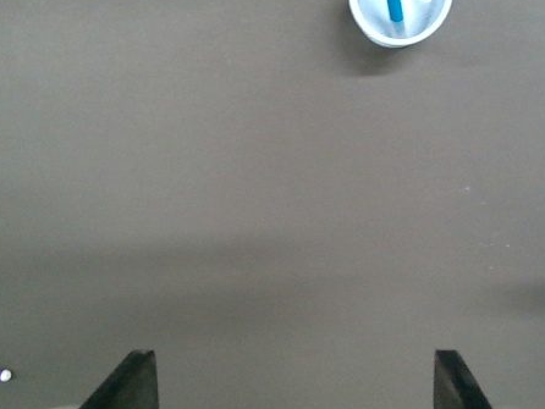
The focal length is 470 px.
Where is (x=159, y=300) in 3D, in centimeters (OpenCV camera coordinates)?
(-14.4, 12.4, 62.5)

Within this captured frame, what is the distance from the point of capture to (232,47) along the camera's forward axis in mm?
538

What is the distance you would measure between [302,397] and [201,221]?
26.9cm

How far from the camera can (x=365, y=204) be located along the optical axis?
55.3 centimetres

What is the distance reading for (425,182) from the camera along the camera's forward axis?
536mm

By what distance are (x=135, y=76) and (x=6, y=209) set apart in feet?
0.802

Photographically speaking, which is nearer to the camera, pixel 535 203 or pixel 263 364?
pixel 535 203

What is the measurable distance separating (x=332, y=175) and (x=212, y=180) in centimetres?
14.5

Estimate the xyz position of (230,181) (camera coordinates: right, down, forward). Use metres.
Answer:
(-0.049, -0.028, 0.574)

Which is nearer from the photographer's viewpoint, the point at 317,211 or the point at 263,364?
the point at 317,211

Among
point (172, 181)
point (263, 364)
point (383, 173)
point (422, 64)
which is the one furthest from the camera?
point (263, 364)

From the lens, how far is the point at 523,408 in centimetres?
58.0

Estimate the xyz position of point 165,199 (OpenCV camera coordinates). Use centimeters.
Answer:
(-12.9, -0.6, 59.2)

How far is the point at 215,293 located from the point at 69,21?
14.39 inches

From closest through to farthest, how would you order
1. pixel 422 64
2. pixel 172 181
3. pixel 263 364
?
pixel 422 64
pixel 172 181
pixel 263 364

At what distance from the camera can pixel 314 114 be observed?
0.539 m

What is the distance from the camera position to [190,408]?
2.153ft

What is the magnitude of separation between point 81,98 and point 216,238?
231 millimetres

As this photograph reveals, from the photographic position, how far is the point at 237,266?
0.598m

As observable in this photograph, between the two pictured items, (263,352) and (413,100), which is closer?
(413,100)

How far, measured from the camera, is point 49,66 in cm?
57.8

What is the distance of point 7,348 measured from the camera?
2.227 feet

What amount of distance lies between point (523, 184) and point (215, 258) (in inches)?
14.89
